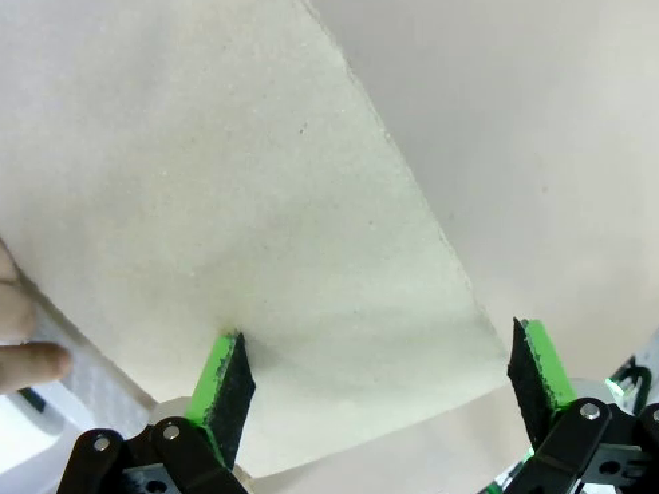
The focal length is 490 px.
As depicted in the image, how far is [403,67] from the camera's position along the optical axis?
0.259 metres

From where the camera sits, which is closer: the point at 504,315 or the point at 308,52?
the point at 308,52

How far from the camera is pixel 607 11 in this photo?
0.288m

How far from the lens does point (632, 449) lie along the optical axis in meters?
0.084

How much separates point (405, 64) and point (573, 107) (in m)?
0.139

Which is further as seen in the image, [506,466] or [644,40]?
[506,466]

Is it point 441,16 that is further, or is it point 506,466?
point 506,466

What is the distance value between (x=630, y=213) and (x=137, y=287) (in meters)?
0.385

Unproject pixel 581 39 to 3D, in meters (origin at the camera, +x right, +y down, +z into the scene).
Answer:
(0.176, -0.145, 0.289)

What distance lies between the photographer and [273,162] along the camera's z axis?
0.123 metres

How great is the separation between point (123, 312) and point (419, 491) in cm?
34.5

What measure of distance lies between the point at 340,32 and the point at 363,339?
0.166 meters

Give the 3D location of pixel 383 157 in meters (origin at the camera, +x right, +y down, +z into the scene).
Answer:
(0.014, -0.023, 0.125)

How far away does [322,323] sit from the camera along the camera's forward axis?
0.518ft

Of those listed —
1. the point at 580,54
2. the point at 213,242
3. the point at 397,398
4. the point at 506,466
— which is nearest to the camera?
the point at 213,242

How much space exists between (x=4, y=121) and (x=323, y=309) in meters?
0.117

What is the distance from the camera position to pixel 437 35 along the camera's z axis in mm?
258

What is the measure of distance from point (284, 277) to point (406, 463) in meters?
0.292

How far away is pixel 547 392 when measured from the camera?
10.6cm

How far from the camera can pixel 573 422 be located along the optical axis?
89 millimetres

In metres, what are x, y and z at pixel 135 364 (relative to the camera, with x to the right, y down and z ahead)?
(-0.070, 0.042, 0.163)

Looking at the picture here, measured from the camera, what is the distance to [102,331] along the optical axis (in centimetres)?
16.1

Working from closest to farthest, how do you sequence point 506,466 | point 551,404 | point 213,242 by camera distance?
point 551,404 → point 213,242 → point 506,466
